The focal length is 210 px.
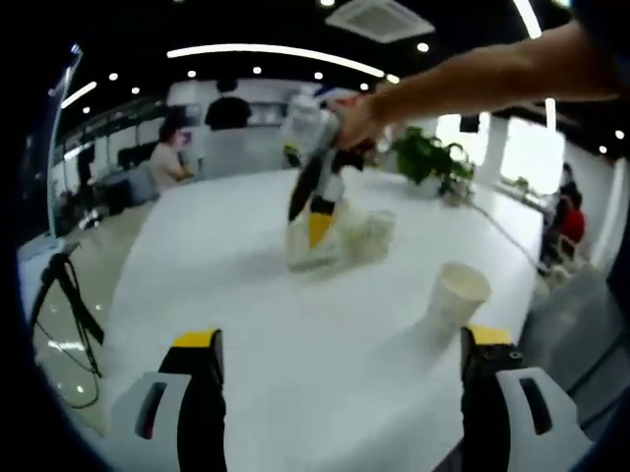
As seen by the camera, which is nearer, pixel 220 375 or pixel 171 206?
pixel 220 375

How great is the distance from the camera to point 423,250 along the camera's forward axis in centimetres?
44.4

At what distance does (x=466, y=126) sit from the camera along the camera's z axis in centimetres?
168.6

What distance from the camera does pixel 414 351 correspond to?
21.9 centimetres

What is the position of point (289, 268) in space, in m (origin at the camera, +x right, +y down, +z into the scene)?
(-0.077, 0.046, 0.349)

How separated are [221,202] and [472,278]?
0.70 metres

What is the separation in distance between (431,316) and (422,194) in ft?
2.46

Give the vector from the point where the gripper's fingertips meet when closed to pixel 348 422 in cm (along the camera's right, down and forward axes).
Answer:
(1.5, 11.8, 1.8)

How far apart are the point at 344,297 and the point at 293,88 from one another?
18.331ft

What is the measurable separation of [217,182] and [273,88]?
4.61 meters

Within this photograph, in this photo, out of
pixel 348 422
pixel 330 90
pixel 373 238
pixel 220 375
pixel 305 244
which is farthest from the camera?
pixel 330 90

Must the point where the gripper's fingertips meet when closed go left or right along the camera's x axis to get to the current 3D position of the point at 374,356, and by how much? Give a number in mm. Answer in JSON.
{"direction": "right", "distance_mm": 48}

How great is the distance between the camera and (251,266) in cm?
34.3

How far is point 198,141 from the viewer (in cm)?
223.4

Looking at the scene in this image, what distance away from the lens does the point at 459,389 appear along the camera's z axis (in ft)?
0.54

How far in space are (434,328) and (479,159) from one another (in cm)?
578.9

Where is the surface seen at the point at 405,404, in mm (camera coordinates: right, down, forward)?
(71, 166, 158)

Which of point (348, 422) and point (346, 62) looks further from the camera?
point (346, 62)

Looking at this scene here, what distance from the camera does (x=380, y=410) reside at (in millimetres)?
154

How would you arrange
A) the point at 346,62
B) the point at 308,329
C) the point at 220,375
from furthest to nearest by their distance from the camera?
1. the point at 346,62
2. the point at 308,329
3. the point at 220,375

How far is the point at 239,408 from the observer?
0.457ft

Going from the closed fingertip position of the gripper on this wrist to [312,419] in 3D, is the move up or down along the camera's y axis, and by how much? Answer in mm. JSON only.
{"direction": "down", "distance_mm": 115}

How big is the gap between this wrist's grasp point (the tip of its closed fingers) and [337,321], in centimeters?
14.6

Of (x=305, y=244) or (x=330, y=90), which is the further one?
(x=330, y=90)

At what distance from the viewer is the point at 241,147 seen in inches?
38.13

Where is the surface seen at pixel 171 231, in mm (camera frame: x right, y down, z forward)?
(-421, -27, 420)

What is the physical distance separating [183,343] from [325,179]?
0.25 metres
